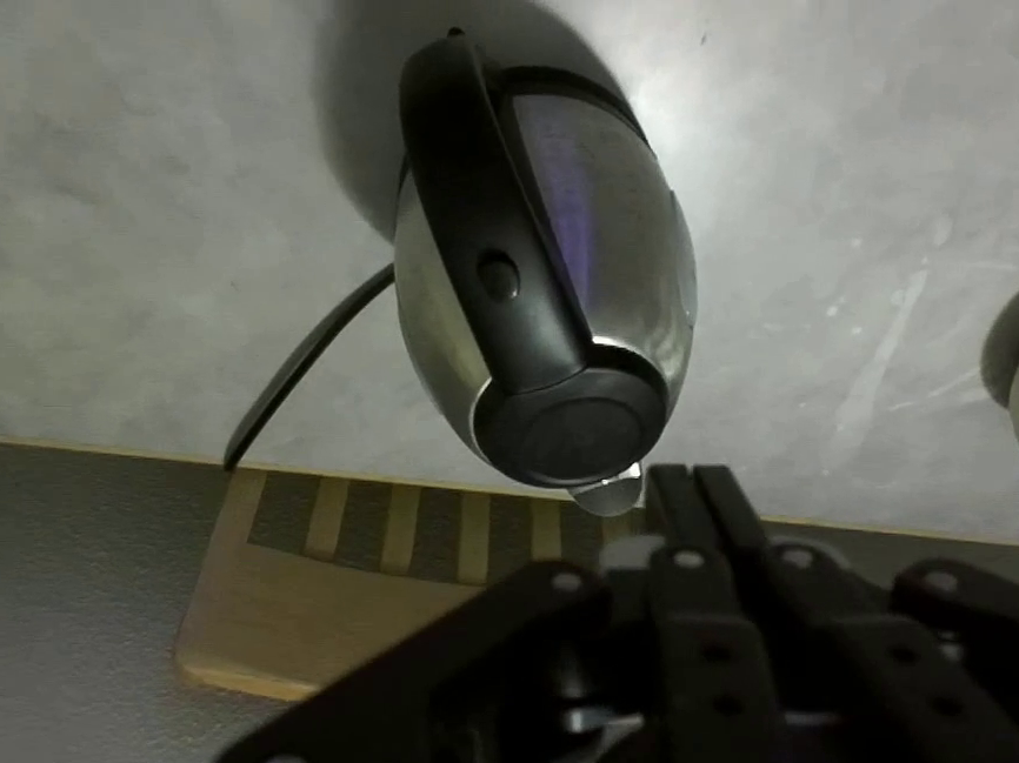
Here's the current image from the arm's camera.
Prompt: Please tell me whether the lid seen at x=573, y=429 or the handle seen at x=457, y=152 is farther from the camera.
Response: I think the lid.

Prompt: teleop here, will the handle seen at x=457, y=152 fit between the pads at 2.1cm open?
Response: Nope.

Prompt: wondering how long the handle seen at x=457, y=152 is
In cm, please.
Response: My estimate is 13.8cm.

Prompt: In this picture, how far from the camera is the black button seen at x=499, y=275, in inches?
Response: Roughly 12.4in.

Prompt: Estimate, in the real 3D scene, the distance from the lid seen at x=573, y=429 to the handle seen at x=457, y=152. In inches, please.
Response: The distance is about 4.7in.

